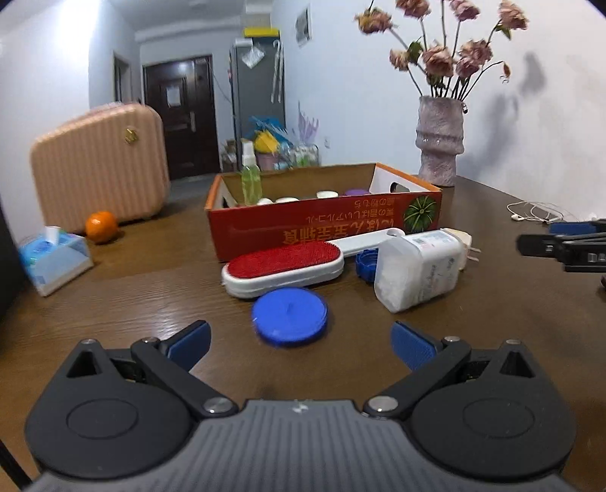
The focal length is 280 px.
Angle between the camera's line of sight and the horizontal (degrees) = 27
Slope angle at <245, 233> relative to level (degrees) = 88
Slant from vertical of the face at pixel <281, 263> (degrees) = 87
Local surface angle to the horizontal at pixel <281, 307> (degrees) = 3
